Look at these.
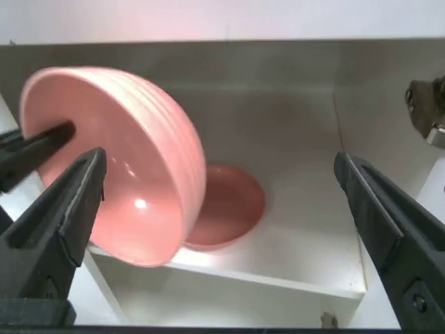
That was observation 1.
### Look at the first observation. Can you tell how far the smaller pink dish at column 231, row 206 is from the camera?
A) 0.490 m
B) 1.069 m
A

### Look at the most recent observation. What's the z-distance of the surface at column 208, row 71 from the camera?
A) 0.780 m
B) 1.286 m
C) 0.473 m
A

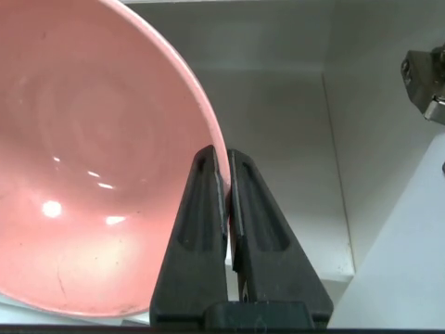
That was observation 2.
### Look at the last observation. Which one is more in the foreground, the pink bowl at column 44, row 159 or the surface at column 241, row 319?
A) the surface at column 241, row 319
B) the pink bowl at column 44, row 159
A

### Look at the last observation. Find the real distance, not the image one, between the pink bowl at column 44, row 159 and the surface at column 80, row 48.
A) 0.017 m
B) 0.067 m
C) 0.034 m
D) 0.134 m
B

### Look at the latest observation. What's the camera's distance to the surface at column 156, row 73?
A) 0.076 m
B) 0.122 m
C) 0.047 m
B

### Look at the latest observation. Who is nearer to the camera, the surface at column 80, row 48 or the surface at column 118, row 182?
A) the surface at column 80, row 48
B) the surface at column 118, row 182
A

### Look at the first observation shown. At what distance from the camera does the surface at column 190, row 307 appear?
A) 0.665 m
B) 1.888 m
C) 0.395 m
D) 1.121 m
A

